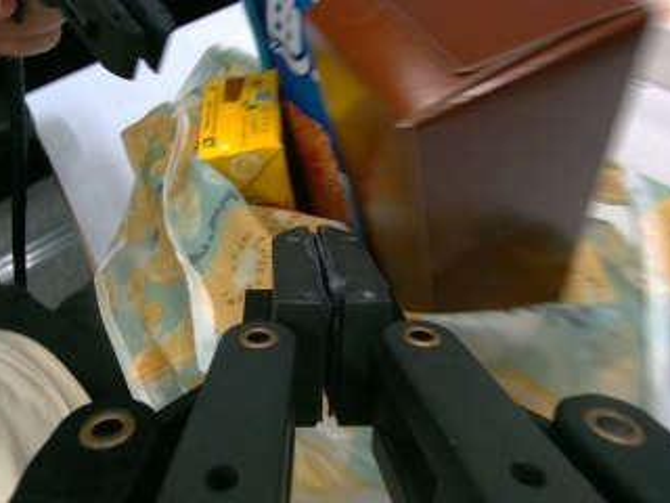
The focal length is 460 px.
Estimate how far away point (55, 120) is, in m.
0.455
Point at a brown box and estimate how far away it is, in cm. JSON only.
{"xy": [474, 84], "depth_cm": 8.4}
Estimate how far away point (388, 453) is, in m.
0.075
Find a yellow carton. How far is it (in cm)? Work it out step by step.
Position in the image: (239, 139)
Endpoints: (199, 150), (282, 139)
Size in pixels = √((282 − 199)² + (150 − 139)²) = 84 px
Real size ≈ 3.9 cm
Depth = focal length × real size / size in pixels = 460 × 3.9 / 84 = 21.4 cm
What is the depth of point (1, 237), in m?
1.311
